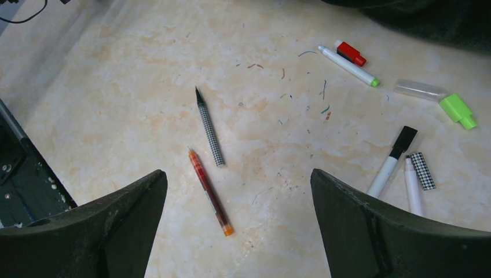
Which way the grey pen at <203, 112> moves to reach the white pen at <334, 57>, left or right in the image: right.
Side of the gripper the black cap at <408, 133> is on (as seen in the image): right
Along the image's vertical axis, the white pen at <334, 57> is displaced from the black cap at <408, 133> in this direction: up.
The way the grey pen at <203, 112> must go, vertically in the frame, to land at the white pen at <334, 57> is up.
